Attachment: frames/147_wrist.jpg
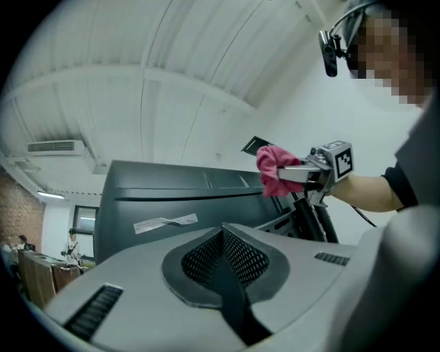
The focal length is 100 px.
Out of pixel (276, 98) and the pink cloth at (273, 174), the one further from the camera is pixel (276, 98).
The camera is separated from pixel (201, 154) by 200.7 cm.
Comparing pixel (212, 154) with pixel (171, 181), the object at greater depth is pixel (212, 154).
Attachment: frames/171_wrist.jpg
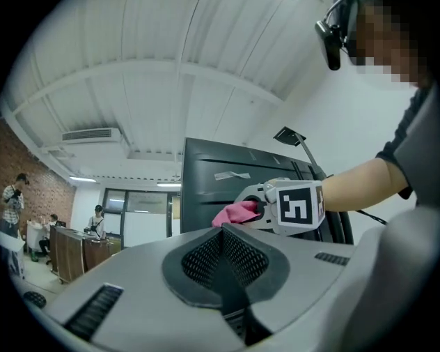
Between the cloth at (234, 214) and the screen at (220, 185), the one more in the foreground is the cloth.
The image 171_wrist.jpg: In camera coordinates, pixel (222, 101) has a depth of 129.7 cm.
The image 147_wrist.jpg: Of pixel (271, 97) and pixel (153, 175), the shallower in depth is pixel (153, 175).
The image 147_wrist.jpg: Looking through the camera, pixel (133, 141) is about 128.4 cm away.
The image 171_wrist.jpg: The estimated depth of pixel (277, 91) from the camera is 117.0 cm.
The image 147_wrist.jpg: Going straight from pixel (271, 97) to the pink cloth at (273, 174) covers 144.6 cm.
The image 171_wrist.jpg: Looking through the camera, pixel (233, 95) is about 123.6 cm away.
